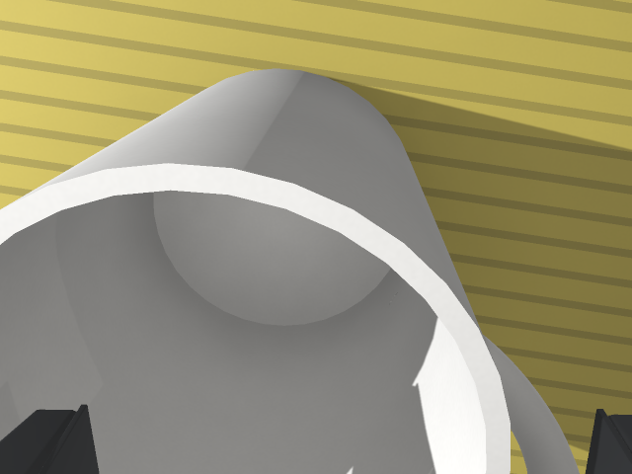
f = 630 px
- I want to know how far the mug at (258, 300) is from the camera.
- around 19.1 cm
- Tell me how far into the scene the surface at (295, 192) sits, measured from the camera.
- around 6.8 cm
- Please tell me the depth of the surface at (137, 6) as seen from the camera.
- around 16.8 cm
- I'd like the distance from the camera to the surface at (414, 205).
- around 9.6 cm
- what's the real distance the mug at (258, 300) to the surface at (585, 455)
- around 12.0 cm
